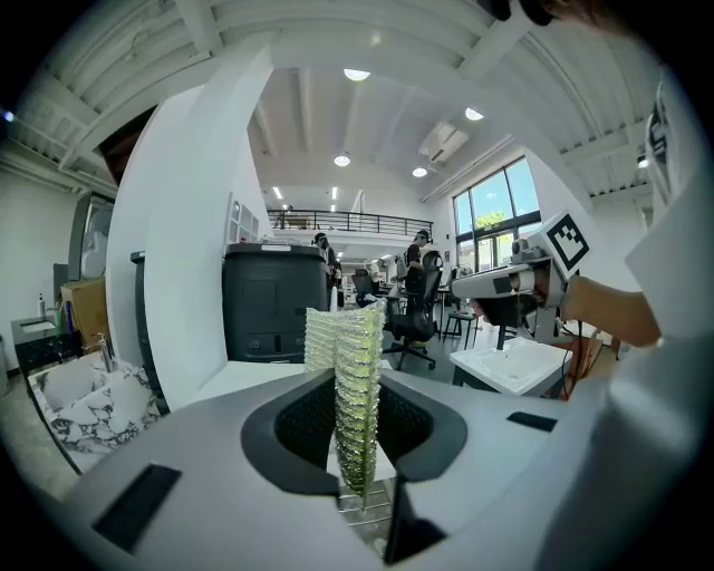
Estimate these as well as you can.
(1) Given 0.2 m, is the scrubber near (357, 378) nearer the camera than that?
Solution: yes
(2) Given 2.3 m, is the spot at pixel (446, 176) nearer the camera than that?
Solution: no
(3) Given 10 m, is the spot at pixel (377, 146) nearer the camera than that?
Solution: yes
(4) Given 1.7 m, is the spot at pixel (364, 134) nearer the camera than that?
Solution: no
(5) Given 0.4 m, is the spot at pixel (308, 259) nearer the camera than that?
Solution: no
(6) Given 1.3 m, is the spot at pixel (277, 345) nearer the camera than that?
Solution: yes
